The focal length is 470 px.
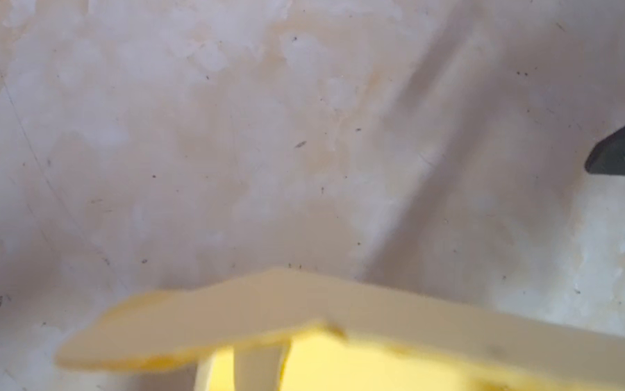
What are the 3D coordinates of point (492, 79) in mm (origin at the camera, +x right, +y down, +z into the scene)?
(107, -66, 289)

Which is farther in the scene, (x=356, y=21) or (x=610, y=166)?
(x=356, y=21)

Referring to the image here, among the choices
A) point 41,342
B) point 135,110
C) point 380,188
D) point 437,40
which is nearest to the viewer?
point 41,342

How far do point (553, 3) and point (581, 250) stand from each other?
0.152 metres

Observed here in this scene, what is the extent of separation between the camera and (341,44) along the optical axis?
262 mm

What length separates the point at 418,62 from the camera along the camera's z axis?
275 mm

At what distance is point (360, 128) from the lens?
254 mm

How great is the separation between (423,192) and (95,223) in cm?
16.5

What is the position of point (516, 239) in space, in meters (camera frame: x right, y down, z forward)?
(0.109, 0.021, 0.268)

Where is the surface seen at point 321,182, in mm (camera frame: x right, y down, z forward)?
(4, -7, 240)

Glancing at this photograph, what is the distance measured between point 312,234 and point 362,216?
0.029 m

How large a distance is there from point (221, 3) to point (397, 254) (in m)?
0.155

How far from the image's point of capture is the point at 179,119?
0.225 meters

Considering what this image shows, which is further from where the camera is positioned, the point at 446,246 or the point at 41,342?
the point at 446,246

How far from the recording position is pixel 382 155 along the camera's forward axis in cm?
25.5

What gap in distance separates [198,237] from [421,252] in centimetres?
11.3

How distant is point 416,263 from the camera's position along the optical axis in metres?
0.247

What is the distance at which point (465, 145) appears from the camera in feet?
0.893

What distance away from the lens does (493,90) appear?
0.941 ft

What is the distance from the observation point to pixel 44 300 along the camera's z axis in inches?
7.51

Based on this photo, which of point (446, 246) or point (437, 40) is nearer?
point (446, 246)

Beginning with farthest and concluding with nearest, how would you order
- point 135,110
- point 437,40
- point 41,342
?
1. point 437,40
2. point 135,110
3. point 41,342

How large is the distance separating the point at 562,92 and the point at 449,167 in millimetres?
99
